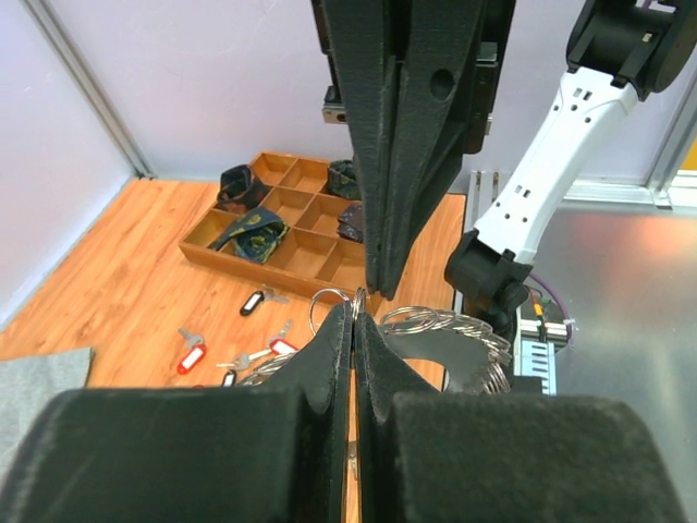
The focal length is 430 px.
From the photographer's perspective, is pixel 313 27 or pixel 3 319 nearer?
pixel 313 27

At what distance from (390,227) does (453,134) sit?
0.048 meters

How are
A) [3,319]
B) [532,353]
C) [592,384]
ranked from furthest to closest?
[3,319], [532,353], [592,384]

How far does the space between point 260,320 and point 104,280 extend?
318mm

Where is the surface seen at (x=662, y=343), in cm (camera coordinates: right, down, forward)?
(38.2, 9.7, 52.3)

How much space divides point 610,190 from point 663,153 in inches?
3.46

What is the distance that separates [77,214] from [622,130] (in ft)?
3.218

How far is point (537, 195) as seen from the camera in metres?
0.429

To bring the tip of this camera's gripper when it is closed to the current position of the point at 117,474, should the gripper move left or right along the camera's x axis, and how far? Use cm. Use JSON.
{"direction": "left", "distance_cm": 1.7}

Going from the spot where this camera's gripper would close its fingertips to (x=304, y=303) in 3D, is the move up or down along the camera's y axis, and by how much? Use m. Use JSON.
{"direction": "down", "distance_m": 0.038}

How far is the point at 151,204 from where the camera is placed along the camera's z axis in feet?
2.800

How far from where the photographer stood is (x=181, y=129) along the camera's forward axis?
85.9 centimetres

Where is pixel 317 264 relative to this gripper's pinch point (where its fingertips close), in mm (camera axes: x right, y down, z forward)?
(-59, -21, 531)

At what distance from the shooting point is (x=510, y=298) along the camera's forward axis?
0.458 meters

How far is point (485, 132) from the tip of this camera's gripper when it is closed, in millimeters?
105

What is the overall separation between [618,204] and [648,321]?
0.743ft

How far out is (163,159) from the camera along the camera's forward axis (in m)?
0.938

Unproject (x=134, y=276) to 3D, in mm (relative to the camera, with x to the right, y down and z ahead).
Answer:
(-380, 18, 728)

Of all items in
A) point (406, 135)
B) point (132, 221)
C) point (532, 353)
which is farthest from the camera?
point (132, 221)

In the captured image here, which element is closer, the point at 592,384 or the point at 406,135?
the point at 406,135

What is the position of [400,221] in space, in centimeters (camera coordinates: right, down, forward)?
(1.6, -1.6, 15.6)

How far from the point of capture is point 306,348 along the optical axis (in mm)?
103

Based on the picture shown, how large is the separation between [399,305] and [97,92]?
72.3cm

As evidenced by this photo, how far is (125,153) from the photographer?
3.017ft

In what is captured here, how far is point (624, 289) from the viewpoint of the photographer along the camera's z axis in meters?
0.580

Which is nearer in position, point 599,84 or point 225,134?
point 599,84

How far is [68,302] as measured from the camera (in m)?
0.708
